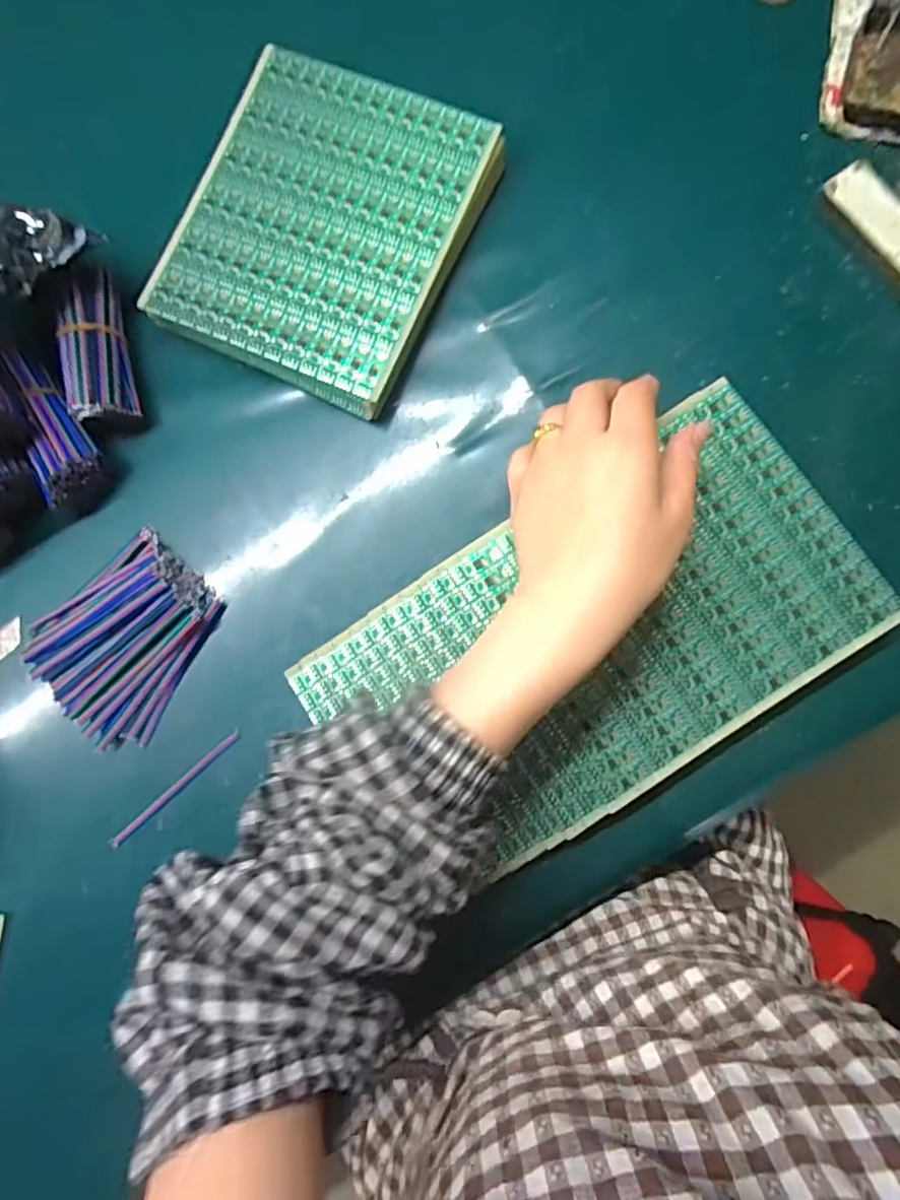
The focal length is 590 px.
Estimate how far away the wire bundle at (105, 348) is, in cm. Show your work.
Edges: (92, 269), (124, 427)
Real size ≈ 10.3 cm
Size in pixels = √((124 - 92)² + (427 - 269)²) = 161 px
Depth = focal length · real size / size in pixels = 590 · 10.3 / 161 = 37.7 cm
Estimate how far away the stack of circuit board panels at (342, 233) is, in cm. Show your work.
Edges: (394, 87), (252, 368)
Real size ≈ 20.3 cm
Size in pixels = √((394 - 252)² + (368 - 87)²) = 315 px
Depth = focal length · real size / size in pixels = 590 · 20.3 / 315 = 38.0 cm
